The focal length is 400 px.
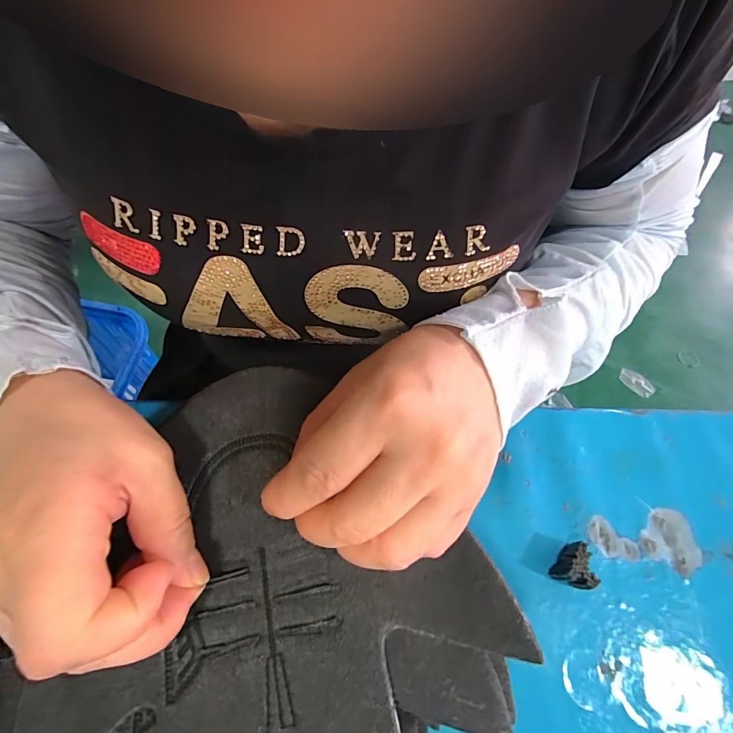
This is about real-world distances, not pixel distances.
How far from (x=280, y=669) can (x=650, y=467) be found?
0.812 ft

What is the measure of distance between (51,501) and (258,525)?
86 mm

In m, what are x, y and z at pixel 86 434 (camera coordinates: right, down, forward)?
(-0.106, 0.026, 0.151)

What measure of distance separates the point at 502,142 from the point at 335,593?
210 millimetres

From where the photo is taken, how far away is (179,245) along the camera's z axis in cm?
19.7

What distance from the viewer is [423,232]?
0.192 meters

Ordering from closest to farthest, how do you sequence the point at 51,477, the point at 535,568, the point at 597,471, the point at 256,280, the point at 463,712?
1. the point at 51,477
2. the point at 463,712
3. the point at 256,280
4. the point at 535,568
5. the point at 597,471

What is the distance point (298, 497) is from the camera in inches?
6.04

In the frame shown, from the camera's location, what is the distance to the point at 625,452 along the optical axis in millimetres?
265

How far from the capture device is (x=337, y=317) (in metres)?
0.220

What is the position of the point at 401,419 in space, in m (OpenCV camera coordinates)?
(0.013, 0.020, 0.147)

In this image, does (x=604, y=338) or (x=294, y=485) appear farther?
(x=604, y=338)

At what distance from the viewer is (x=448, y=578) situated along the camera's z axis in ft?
0.582

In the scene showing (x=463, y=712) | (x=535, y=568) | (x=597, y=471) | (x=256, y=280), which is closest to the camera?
(x=463, y=712)

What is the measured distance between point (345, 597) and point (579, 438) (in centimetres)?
18.4

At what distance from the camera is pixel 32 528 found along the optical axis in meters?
0.121

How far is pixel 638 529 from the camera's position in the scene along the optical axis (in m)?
0.242

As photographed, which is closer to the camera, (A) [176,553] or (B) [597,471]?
(A) [176,553]

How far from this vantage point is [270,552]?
184 mm

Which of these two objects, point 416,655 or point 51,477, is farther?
point 416,655

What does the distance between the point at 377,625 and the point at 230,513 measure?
3.30 inches

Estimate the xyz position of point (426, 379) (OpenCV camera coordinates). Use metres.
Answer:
(0.024, 0.005, 0.156)
